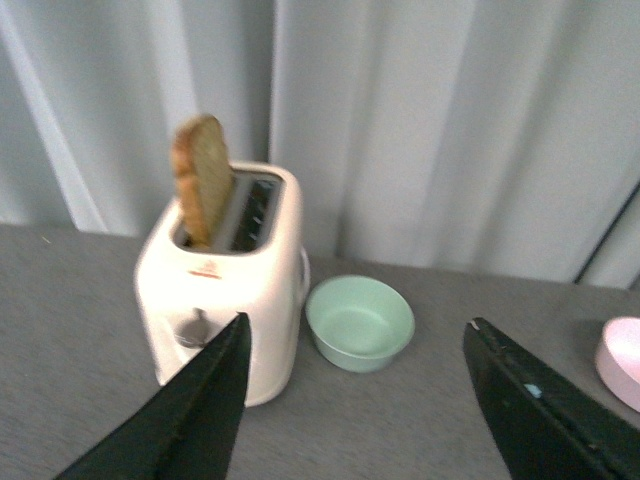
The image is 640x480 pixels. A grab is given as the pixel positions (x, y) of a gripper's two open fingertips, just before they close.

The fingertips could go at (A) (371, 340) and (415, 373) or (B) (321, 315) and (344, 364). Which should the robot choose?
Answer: A

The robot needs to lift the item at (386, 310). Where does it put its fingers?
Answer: [[356, 327], [387, 380]]

